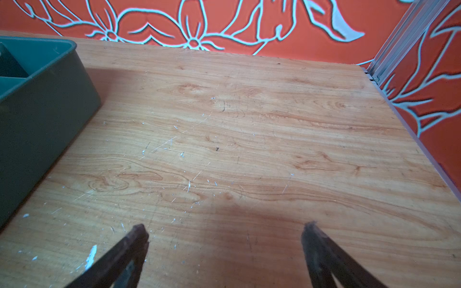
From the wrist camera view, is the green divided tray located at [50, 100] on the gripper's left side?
Yes.
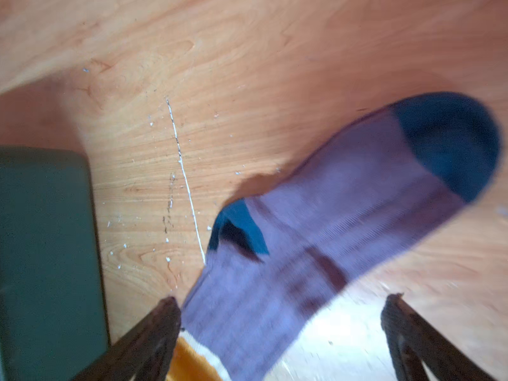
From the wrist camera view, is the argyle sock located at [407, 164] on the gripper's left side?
No.
